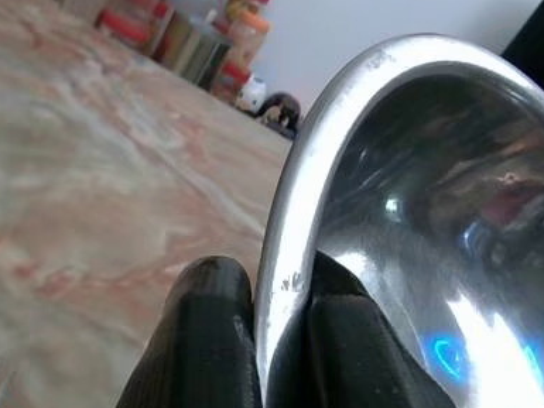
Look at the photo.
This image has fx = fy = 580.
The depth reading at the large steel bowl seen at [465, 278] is 18 cm.
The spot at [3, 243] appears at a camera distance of 30 cm.
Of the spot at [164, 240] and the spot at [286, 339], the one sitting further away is the spot at [164, 240].
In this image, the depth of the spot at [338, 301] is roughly 8 cm.
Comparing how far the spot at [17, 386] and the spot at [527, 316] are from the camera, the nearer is the spot at [527, 316].
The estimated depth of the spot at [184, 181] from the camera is 52 cm.
